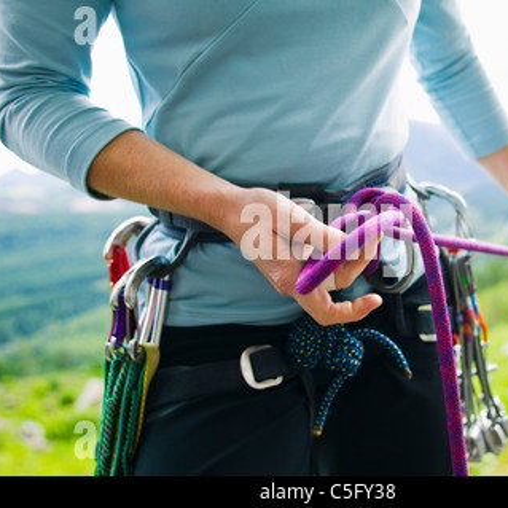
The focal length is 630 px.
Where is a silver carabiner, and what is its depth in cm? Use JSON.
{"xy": [125, 234], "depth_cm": 78.6}
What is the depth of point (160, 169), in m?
0.59
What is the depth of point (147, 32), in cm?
61.3
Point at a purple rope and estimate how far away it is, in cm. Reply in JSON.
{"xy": [433, 277], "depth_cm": 60.5}
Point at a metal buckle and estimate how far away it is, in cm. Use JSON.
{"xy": [250, 370], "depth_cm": 68.3}
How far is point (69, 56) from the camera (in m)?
0.61
